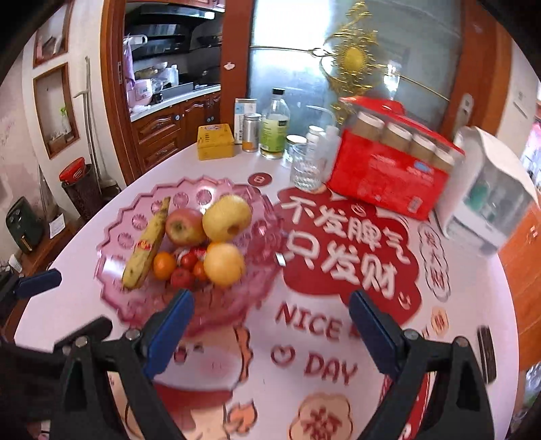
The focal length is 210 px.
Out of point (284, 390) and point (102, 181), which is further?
point (102, 181)

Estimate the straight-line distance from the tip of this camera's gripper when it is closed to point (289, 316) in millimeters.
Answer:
152

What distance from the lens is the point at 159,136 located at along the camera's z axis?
3.847ft

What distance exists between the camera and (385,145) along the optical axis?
1.114 ft

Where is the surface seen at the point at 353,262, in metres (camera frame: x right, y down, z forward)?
(0.140, 0.050, 0.330)

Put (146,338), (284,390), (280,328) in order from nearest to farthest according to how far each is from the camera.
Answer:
(146,338)
(284,390)
(280,328)

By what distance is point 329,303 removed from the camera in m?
0.277

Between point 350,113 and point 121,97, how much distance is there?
1114 millimetres

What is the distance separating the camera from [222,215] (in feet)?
0.882

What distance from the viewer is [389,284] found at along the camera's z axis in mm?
303

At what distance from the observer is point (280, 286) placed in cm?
29.0

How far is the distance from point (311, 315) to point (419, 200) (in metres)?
0.368

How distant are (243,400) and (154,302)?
165 millimetres

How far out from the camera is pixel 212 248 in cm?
24.6

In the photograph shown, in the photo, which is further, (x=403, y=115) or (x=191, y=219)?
(x=403, y=115)

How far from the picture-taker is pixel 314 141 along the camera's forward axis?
0.494 meters

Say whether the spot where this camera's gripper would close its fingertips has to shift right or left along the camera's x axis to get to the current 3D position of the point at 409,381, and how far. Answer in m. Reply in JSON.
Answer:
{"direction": "right", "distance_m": 0.047}

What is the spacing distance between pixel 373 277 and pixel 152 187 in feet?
1.659

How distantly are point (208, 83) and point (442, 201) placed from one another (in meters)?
2.032

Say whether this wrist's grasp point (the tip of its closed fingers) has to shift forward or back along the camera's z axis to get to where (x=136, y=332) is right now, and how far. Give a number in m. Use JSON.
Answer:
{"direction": "back", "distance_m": 0.059}

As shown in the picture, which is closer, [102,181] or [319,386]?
[319,386]

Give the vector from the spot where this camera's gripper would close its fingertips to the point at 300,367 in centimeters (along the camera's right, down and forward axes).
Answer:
(3.4, 12.7, 8.4)

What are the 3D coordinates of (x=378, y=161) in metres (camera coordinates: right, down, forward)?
(0.219, -0.146, 0.364)

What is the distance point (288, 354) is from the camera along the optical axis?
22.4cm

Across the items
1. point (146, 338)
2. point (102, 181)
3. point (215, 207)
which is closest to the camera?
point (146, 338)

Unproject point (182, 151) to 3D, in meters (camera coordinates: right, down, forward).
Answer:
(-0.273, -0.251, 0.561)

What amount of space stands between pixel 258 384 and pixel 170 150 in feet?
5.175
